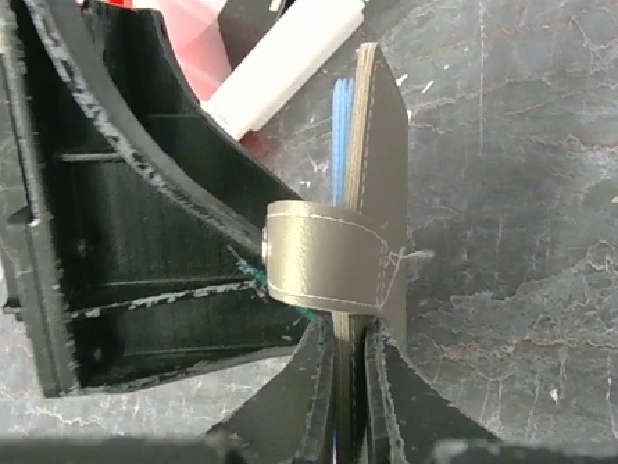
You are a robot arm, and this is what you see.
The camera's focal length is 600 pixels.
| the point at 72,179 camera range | 6.1 inches. |
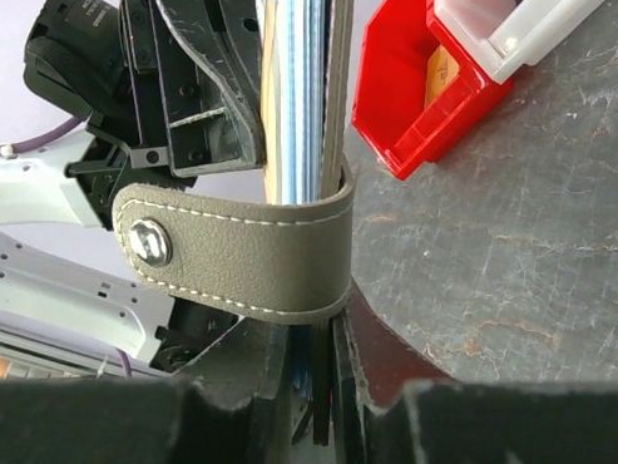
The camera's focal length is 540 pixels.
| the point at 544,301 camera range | 11.2 inches. |
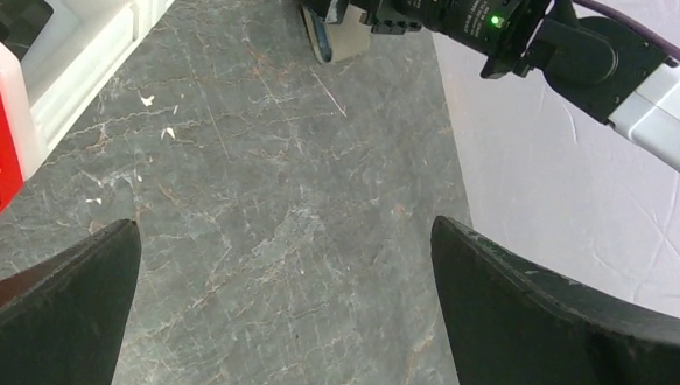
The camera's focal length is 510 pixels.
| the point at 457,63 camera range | 33.8 inches. |
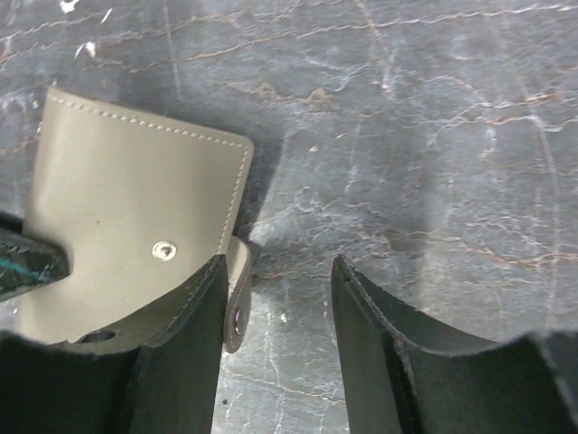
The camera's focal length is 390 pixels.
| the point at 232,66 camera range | 6.8 inches. |
